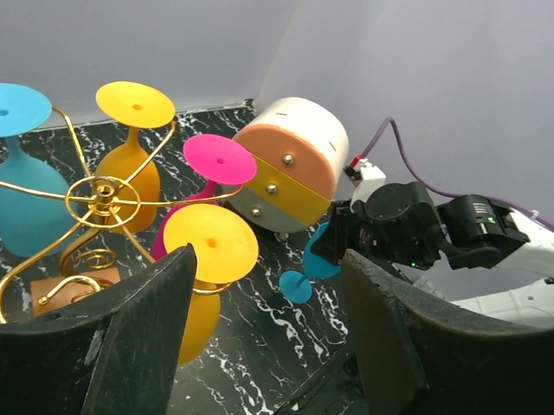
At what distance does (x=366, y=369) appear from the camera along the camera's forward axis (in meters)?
0.107

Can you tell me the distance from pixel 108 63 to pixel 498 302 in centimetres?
85.9

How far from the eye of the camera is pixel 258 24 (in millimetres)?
891

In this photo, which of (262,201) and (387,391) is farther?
(262,201)

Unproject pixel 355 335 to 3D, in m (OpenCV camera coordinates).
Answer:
(0.031, 0.046, 0.122)

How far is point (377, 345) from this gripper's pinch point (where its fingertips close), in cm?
6.5

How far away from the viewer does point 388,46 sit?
758 millimetres

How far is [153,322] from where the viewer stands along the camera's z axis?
0.325 feet

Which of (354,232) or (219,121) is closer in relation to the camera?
(354,232)

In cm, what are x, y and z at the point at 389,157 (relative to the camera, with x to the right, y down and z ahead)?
(29.5, -12.9, 83.8)

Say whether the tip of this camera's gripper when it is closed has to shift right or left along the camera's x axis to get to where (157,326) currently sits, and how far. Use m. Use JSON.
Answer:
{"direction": "left", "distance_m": 0.032}

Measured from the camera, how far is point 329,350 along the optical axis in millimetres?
636

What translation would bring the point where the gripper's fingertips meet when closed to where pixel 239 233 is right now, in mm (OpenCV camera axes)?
(-24, 0, 130)

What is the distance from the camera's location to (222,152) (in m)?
0.346

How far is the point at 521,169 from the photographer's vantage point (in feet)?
2.122

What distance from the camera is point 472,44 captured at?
25.19 inches

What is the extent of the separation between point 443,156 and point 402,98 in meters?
0.160

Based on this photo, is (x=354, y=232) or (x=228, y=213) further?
(x=354, y=232)

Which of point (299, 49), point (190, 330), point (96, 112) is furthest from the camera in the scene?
point (299, 49)

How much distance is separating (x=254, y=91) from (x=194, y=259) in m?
1.026

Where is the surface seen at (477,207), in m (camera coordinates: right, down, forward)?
(0.244, -0.003, 0.396)

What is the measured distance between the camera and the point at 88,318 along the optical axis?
7.1 centimetres

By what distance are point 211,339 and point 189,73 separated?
658 millimetres

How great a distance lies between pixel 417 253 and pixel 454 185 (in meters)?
0.421

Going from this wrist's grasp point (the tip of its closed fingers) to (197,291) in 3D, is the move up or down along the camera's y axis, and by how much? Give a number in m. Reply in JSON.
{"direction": "down", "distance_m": 0.038}

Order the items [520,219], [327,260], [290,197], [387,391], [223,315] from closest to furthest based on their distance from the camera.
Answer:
[387,391]
[520,219]
[327,260]
[223,315]
[290,197]

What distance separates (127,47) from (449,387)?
832mm
